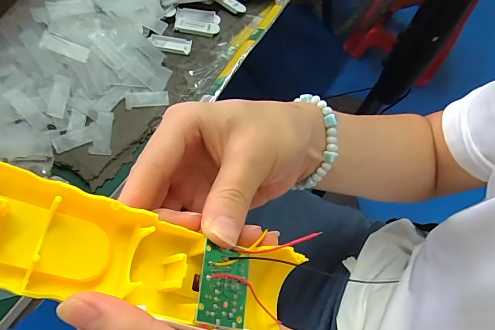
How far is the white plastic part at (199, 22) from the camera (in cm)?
44.9
